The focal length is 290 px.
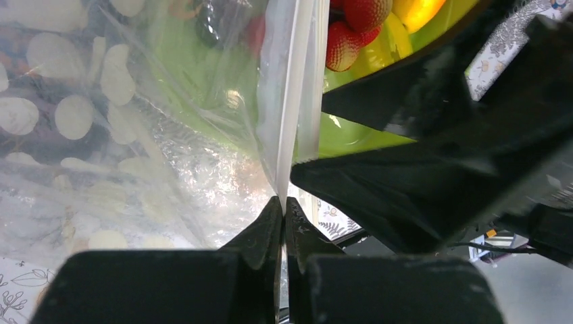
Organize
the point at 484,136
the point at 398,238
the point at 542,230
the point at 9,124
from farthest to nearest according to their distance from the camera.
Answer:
the point at 542,230 → the point at 9,124 → the point at 398,238 → the point at 484,136

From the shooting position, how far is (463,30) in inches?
6.07

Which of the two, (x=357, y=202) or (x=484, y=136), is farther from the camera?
(x=357, y=202)

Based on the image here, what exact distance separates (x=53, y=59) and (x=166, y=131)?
10.6cm

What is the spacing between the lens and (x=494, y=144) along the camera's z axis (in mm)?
91

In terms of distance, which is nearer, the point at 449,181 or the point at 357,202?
the point at 449,181

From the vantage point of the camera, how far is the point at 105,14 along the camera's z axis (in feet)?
0.802

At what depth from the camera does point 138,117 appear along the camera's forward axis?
0.276m

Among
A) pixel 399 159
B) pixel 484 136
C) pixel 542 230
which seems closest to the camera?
pixel 484 136

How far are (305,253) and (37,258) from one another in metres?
0.306

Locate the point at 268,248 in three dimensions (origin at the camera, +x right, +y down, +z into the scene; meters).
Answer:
(-0.005, 0.023, 0.082)

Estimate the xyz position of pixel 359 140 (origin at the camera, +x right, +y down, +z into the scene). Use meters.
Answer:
(0.085, -0.030, 0.347)

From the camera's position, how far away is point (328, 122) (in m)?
0.331

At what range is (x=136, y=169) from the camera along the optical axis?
278 mm

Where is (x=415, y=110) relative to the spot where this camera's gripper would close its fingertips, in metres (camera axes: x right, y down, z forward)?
(0.087, -0.055, 0.041)

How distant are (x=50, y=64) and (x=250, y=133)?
18.0 cm

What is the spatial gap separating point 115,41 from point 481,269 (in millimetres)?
603

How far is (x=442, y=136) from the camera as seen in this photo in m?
0.114

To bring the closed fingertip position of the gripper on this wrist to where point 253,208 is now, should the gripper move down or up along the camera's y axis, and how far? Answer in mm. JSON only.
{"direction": "down", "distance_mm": 30}

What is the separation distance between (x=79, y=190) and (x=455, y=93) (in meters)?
0.314

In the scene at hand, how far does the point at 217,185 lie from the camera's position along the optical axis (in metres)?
0.308

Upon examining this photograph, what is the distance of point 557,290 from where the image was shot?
0.580 meters

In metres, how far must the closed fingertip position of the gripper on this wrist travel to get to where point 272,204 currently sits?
0.023

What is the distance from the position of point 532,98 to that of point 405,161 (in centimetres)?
4.4

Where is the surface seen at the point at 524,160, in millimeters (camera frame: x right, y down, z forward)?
(75, -2, 91)

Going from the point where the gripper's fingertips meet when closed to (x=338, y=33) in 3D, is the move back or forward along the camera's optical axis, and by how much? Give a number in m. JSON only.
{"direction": "forward", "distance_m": 0.094}

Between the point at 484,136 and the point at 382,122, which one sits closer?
the point at 484,136
